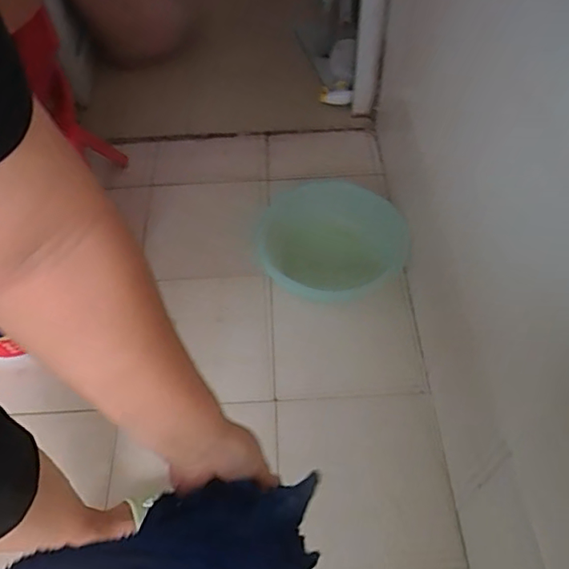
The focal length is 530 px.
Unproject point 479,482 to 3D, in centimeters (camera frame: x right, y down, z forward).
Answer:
(32.7, 33.1, 88.1)

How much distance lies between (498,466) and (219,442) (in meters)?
0.64

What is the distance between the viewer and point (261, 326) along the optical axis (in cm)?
111.8

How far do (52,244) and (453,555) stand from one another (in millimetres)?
839

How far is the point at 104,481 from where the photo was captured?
1.00 meters

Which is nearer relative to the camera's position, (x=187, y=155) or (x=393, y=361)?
(x=393, y=361)

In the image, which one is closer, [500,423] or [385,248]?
[500,423]

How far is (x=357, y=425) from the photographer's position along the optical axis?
3.263 feet

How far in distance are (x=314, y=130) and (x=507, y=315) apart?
0.77m

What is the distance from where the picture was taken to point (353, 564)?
861 millimetres

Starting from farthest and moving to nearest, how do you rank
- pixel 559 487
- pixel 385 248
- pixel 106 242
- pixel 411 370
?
pixel 385 248, pixel 411 370, pixel 559 487, pixel 106 242

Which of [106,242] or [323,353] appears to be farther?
[323,353]

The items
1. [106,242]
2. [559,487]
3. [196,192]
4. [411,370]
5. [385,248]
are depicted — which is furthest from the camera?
[196,192]

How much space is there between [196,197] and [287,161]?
288 millimetres

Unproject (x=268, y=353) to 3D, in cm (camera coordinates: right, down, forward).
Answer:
(-3.4, 14.2, 108.8)

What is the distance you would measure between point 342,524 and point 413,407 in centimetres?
25.3

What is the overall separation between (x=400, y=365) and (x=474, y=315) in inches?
7.29

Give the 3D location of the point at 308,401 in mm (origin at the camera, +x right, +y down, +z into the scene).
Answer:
(48, 229, 1024)

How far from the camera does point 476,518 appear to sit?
868 mm

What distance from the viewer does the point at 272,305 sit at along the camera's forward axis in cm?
112.7

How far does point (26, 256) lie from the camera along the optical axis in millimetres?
278

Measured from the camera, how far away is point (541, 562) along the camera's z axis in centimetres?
81.5

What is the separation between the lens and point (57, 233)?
0.28m
